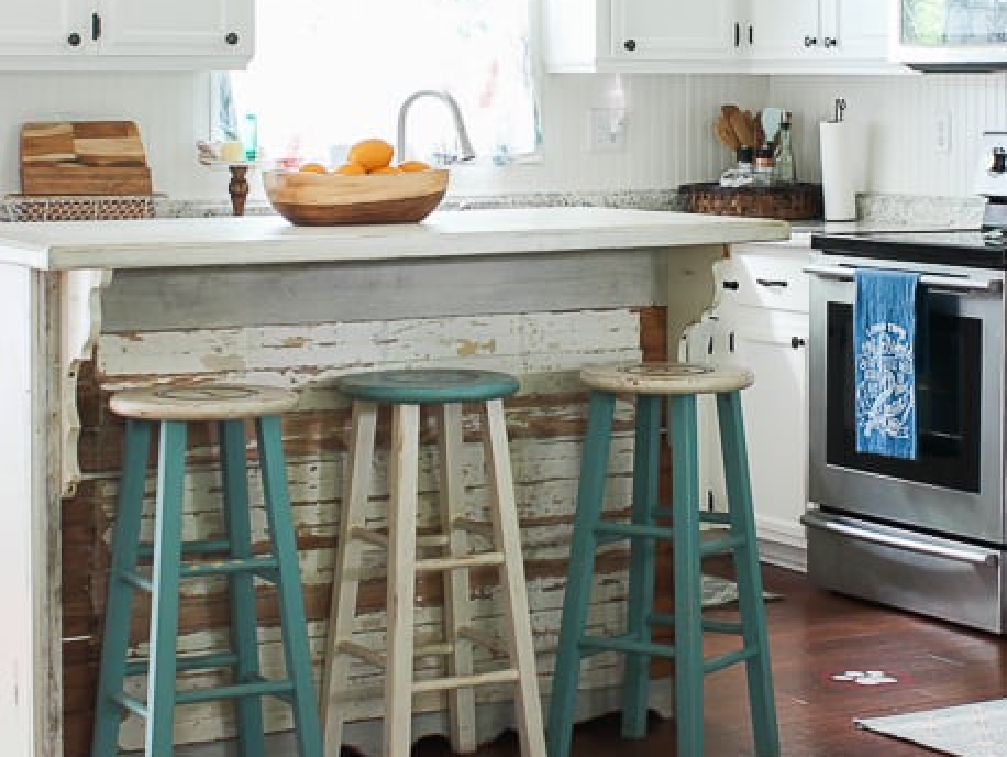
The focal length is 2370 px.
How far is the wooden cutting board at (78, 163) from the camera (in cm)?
592.6
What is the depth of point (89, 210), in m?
5.863
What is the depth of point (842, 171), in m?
6.578
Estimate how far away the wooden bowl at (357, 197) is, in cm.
433.6
